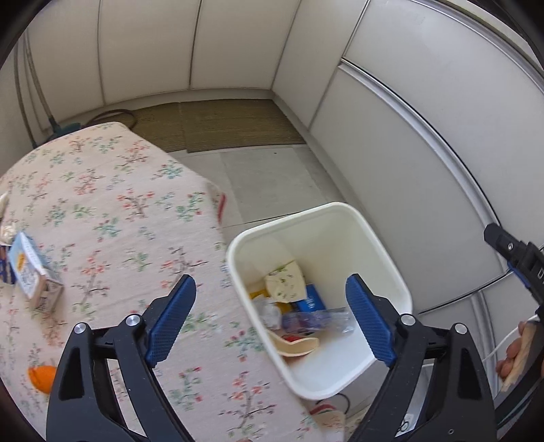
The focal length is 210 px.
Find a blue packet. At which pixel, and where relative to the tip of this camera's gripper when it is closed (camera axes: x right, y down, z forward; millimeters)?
[311,299], offset (90, 141, 318)

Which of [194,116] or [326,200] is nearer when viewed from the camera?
[326,200]

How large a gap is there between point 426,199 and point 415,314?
32.2 centimetres

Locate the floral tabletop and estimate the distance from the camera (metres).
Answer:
(112, 190), 0.231 metres

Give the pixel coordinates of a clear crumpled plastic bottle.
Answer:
[316, 320]

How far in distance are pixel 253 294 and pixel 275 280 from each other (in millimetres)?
60

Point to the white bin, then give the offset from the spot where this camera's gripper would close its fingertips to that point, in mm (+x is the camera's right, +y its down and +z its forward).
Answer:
[340, 207], offset (108, -57, 185)

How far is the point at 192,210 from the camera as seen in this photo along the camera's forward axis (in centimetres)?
25.0

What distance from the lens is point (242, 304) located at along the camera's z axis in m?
0.205

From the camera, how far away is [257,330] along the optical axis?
0.633ft

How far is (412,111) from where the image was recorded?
0.355 metres

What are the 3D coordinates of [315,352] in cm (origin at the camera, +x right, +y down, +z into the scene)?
(8.3, 24.9, 34.0)

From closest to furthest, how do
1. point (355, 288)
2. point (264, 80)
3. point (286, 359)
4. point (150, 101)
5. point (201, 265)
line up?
point (355, 288) → point (201, 265) → point (286, 359) → point (150, 101) → point (264, 80)

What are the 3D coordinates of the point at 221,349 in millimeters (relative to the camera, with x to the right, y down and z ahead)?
(-49, 125, 175)

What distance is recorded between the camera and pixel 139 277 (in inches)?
7.47

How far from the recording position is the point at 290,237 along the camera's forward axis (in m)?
0.306

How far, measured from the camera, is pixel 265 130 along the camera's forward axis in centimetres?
82.1

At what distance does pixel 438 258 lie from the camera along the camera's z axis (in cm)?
37.9

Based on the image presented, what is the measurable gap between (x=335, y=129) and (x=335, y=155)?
89mm

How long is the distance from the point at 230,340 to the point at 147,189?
0.219 metres

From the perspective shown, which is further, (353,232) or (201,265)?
(353,232)
